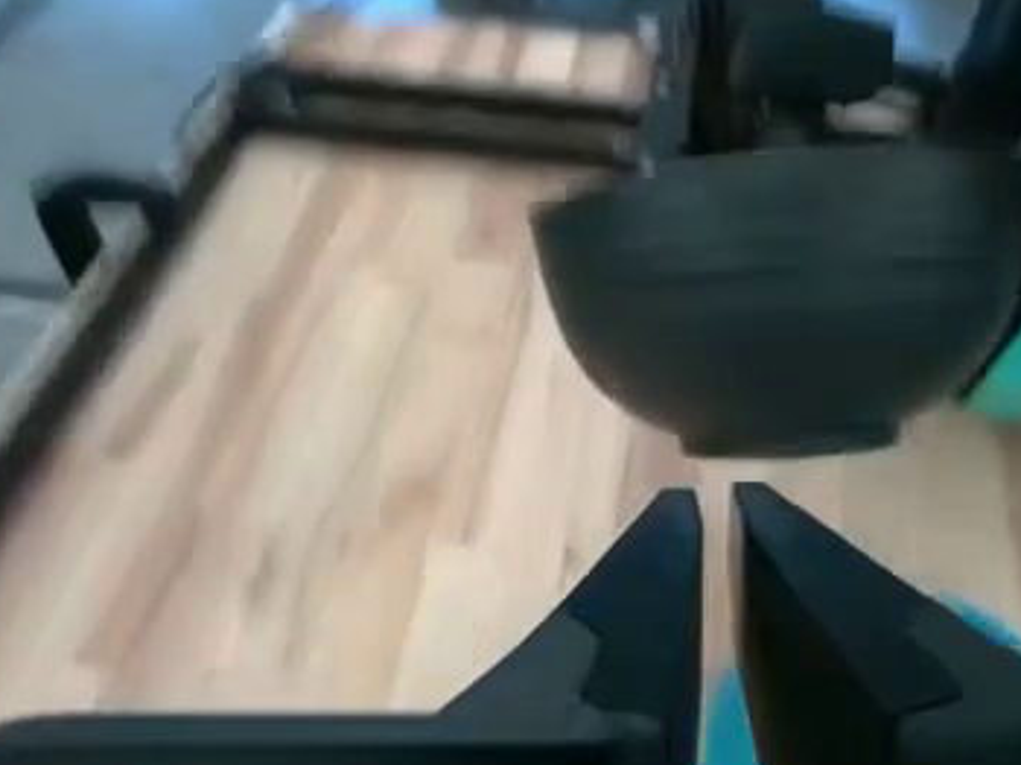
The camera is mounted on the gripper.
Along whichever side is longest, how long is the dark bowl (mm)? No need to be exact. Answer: 108 millimetres
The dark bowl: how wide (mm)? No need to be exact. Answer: 69 millimetres
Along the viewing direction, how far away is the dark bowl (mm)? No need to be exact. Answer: 199 millimetres
